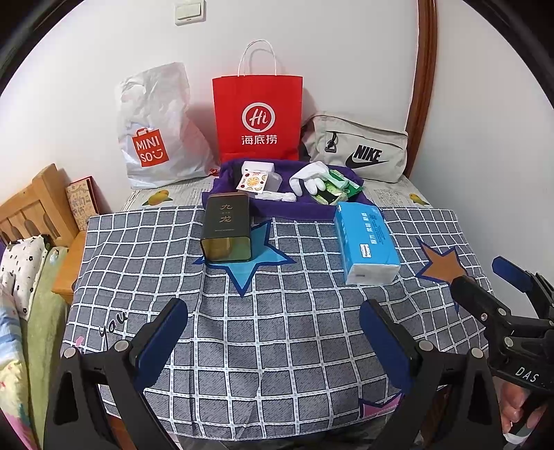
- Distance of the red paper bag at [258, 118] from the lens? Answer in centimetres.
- Roughly 48.4 centimetres
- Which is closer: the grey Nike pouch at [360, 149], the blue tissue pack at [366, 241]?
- The blue tissue pack
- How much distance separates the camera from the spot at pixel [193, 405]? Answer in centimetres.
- Roughly 19.1 centimetres
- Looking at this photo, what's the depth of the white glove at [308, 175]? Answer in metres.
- Roughly 0.455 metres
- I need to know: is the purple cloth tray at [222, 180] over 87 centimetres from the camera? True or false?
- False
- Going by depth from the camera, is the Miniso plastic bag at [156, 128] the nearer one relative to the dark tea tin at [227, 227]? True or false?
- False
